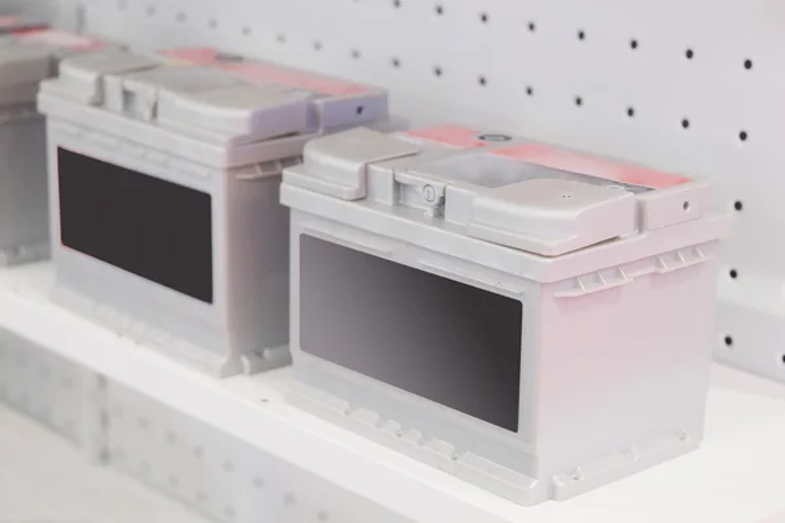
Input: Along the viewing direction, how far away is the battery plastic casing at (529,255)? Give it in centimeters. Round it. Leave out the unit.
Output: 138
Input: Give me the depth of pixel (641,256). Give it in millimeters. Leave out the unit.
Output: 1433
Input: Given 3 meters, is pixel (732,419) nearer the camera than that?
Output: Yes.
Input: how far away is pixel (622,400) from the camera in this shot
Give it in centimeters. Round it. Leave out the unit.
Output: 146
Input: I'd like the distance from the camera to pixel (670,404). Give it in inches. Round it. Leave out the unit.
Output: 59
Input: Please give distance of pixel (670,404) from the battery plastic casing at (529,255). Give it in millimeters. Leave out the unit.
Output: 202
